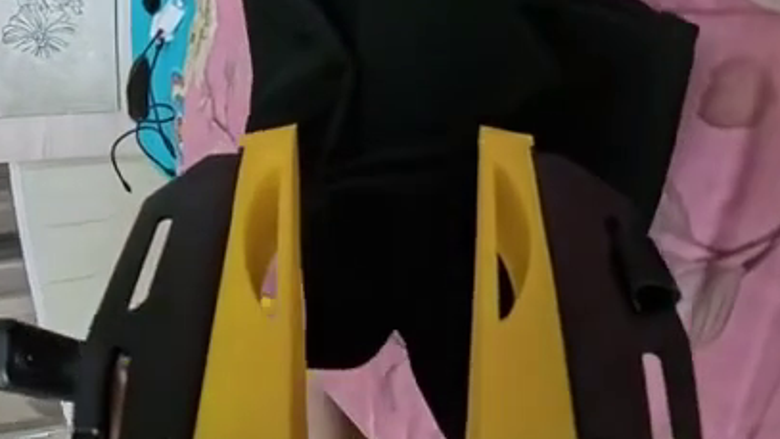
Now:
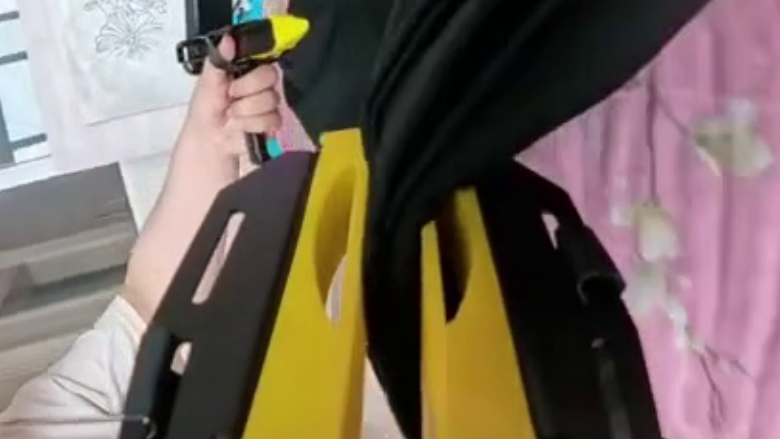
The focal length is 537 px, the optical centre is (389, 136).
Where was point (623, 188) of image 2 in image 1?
out of view
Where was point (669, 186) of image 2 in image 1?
out of view
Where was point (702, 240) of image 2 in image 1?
out of view
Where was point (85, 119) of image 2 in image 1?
out of view
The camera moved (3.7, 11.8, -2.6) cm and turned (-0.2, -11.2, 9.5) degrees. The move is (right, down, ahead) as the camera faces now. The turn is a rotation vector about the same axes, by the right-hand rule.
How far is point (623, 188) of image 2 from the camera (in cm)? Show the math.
Same point in image 1: out of view, so can't triangulate
Depth by eye ≈ 24.7 cm
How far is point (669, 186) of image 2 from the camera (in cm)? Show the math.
Same point in image 1: out of view, so can't triangulate
Depth by eye ≈ 22.1 cm
